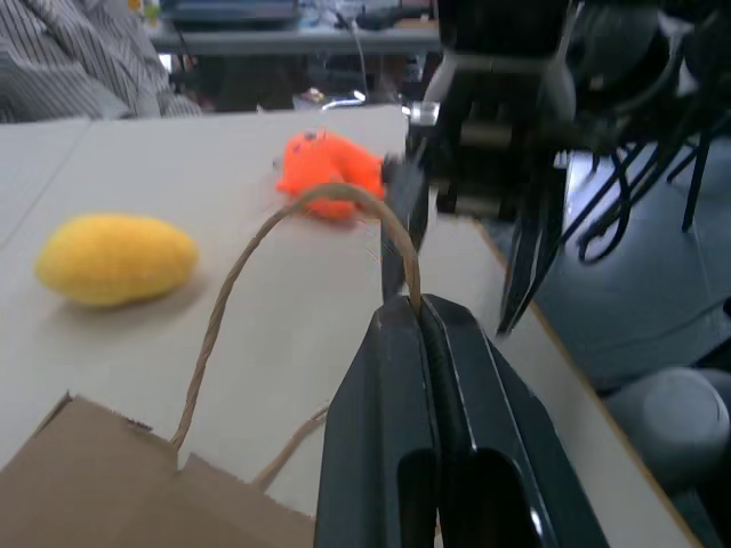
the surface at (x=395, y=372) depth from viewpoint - 0.067 m
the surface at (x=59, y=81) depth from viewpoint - 0.853 m
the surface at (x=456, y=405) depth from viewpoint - 0.062 m
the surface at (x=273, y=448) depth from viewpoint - 0.235 m
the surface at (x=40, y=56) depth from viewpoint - 0.828 m
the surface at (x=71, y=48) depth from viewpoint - 0.802 m
